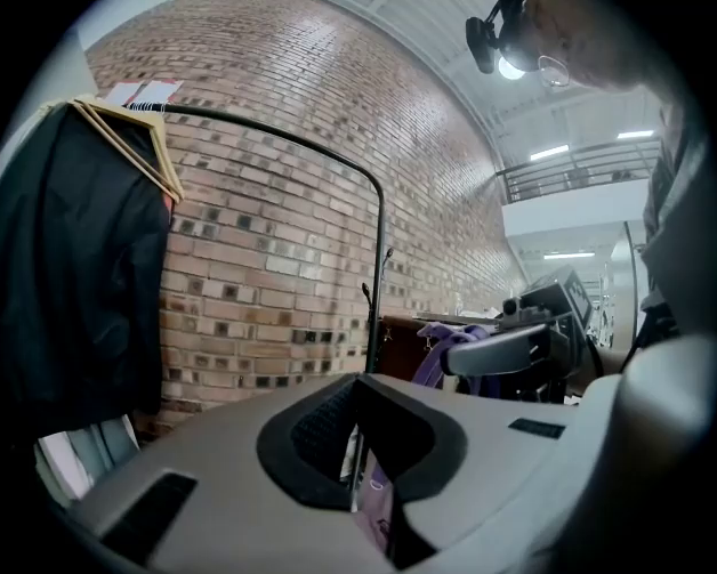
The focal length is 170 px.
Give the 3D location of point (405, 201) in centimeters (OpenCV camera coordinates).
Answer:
(28.2, -51.3, 95.1)

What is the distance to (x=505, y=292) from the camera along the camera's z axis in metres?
2.318

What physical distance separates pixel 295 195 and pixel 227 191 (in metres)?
0.248

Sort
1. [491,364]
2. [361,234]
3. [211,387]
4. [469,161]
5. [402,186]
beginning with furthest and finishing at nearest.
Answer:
[469,161] → [402,186] → [361,234] → [211,387] → [491,364]

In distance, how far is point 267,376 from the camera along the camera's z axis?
54.3 centimetres

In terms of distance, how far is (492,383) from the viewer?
0.474 feet

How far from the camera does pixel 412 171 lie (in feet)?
3.303

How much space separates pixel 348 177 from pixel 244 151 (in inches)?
18.12

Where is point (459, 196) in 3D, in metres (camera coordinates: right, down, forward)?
(0.960, -0.861, 1.398)

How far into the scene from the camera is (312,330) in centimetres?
64.1

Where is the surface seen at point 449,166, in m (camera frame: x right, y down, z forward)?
(0.863, -1.157, 1.337)

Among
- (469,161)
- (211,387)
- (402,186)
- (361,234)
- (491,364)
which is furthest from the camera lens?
(469,161)

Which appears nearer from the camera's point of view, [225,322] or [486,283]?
[225,322]

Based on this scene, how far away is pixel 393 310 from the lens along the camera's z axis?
87.4 centimetres

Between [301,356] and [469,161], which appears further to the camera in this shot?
[469,161]

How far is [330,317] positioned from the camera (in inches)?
26.89

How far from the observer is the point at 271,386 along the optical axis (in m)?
0.546

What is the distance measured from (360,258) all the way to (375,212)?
0.259 meters

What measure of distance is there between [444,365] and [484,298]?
204.8cm

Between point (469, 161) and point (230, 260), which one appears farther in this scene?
point (469, 161)

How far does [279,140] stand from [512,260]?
401.9 centimetres

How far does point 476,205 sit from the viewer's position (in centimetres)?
165.6

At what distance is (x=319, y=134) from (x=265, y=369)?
1035 mm
